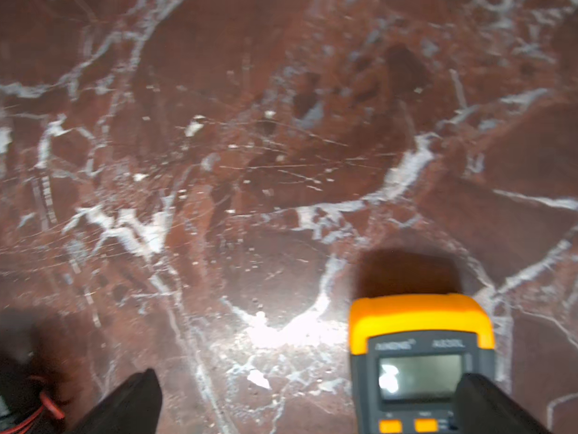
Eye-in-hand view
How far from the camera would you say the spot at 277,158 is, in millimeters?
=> 191 mm
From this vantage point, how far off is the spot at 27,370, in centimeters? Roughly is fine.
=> 27 cm
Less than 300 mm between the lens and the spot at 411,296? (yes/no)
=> Yes
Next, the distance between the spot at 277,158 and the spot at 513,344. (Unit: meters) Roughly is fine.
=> 0.17 m
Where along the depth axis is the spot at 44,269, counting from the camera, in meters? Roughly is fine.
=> 0.25 m
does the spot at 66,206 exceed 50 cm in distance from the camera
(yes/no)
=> No
